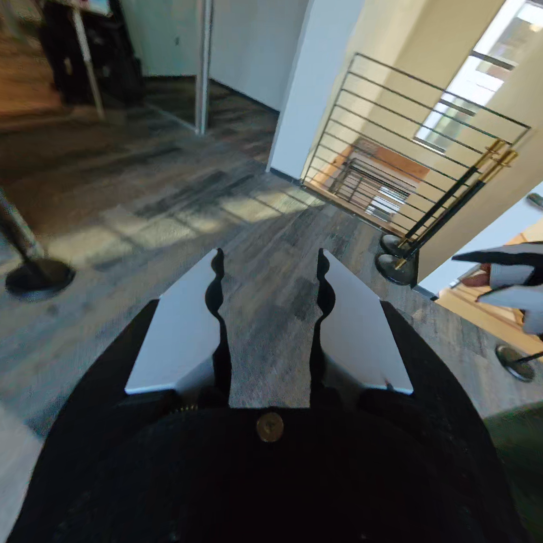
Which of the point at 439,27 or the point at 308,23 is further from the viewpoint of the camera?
the point at 439,27

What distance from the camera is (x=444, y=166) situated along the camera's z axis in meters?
2.84

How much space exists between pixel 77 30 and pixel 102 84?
0.52 meters

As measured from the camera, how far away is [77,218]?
1434mm

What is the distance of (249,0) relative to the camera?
328.9cm

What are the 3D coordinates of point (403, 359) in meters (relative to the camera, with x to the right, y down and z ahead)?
(0.040, 0.027, 0.069)

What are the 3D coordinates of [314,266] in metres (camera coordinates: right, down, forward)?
(0.326, -0.040, 1.736)

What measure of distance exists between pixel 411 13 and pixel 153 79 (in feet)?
11.82

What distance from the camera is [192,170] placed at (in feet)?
7.03

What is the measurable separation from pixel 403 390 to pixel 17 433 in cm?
127.2

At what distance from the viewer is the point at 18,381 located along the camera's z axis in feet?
2.85

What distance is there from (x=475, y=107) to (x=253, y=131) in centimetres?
332.8

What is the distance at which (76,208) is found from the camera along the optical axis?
4.882 feet

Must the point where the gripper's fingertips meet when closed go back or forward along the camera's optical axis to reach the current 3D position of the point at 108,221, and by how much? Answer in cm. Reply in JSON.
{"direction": "forward", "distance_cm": 133.2}

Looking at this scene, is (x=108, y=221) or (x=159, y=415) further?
(x=108, y=221)

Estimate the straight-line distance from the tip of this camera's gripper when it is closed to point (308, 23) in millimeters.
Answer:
2399

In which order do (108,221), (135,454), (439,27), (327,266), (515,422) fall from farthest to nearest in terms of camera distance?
(439,27)
(108,221)
(515,422)
(327,266)
(135,454)

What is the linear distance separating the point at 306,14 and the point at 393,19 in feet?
4.23

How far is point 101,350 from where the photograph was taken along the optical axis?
1.01 metres

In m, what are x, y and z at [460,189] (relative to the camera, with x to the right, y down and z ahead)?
(1.562, -0.675, 1.879)

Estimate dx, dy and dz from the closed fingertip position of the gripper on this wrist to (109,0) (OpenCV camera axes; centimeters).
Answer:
(-148.2, -245.5, 192.5)

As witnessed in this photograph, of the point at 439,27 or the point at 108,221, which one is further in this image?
the point at 439,27

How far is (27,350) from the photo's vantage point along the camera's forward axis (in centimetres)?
93.9

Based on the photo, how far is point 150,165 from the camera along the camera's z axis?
201.4 cm

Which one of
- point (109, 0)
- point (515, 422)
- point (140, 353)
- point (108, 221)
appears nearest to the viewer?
point (140, 353)

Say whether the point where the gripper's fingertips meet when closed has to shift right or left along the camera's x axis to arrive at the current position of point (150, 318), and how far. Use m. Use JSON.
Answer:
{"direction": "left", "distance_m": 0.044}

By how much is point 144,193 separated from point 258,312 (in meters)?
1.30
